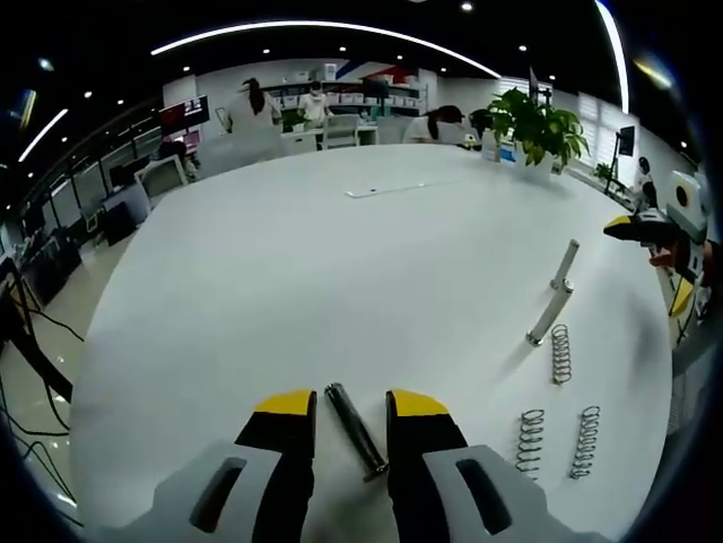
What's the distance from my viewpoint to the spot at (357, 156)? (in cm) approximately 72.4 cm
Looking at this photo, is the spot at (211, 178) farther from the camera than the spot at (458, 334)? yes
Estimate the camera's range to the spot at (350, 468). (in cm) approximately 9.6 cm
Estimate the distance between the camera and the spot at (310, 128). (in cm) approximately 287.6 cm
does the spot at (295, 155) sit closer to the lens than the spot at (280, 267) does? no
